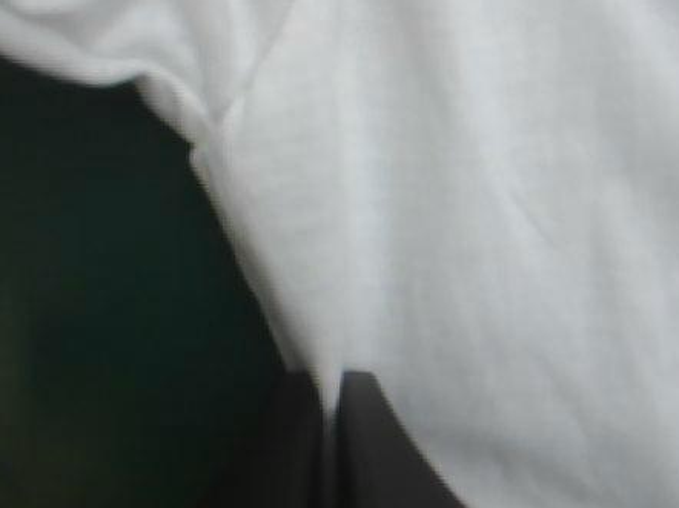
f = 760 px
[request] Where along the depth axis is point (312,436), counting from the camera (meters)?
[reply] 0.096 metres
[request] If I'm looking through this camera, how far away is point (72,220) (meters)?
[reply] 0.119 metres
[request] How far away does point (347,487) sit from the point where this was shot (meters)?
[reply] 0.092 metres
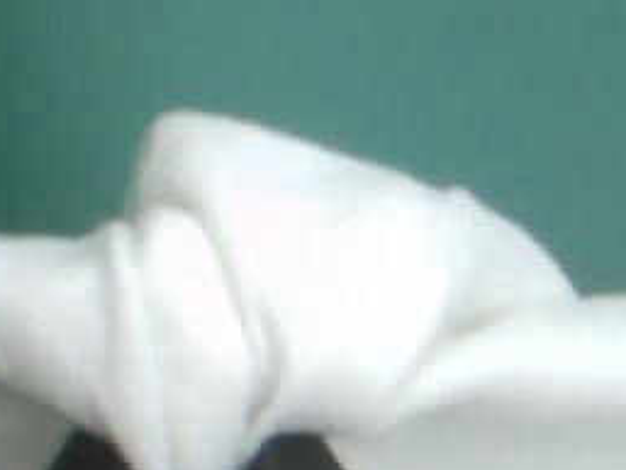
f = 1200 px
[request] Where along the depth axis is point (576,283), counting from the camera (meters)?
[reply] 0.209 metres
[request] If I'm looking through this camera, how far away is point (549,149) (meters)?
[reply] 0.211 metres
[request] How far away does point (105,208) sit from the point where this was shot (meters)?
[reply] 0.199 metres
